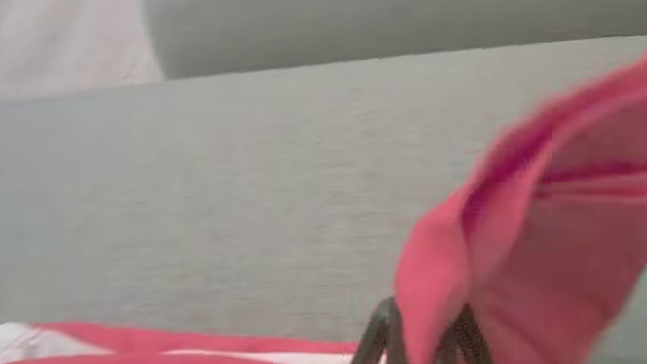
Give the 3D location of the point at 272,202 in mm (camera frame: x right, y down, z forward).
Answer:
(-24, 10, 266)

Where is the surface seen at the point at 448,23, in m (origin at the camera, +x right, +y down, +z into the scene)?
(0.101, -0.127, 0.445)

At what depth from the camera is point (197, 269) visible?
0.254 meters

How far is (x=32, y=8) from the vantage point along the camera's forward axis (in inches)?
53.70

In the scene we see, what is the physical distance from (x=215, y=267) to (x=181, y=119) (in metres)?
0.114

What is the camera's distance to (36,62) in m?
1.227

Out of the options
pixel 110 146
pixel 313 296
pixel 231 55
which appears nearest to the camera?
pixel 313 296

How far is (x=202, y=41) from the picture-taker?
519 millimetres

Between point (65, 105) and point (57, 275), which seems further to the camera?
point (65, 105)

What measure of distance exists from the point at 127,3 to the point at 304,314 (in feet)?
3.779

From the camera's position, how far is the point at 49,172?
1.118 ft

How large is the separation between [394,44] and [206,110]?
19.7cm

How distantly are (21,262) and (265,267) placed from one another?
0.461ft

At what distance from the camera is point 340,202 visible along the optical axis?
0.252m

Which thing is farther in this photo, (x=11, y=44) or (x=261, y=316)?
(x=11, y=44)

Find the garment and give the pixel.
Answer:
(544,269)

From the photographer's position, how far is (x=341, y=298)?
21.9 cm

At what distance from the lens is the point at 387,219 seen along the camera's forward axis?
23.6 cm
